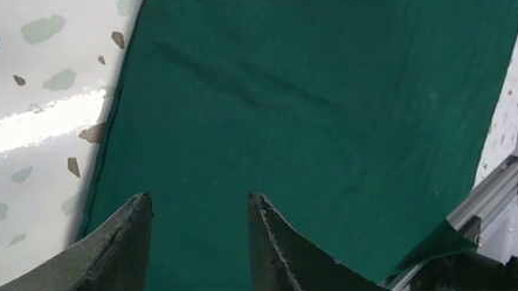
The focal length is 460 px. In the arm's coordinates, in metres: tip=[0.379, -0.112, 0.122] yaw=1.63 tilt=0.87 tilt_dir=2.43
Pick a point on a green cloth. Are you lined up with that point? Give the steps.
Green cloth: at (332, 89)
Spot straight below the gripper: (66, 126)
Error right in the picture ≈ 0.220 m
Error up in the picture ≈ -0.007 m (measured in the arm's xy plane; from this camera angle, the point appears above the landing spot)
Picture right, in the arm's axes = (cos(yaw), sin(yaw)) = (cos(1.63), sin(1.63)) = (-0.059, 0.998)
Picture up, in the arm's axes = (-sin(yaw), cos(yaw)) = (-0.998, -0.059)
Move = error right × picture right + error up × picture up = 0.220 × (-0.059, 0.998) + (-0.007) × (-0.998, -0.059) = (-0.006, 0.220) m
New position = tip + move = (0.379, -0.112) + (-0.006, 0.220) = (0.373, 0.108) m
Length of the move = √((-0.006)² + 0.220²) = 0.220 m
Lined up (within 0.02 m)? 0.220 ≥ 0.02, so no
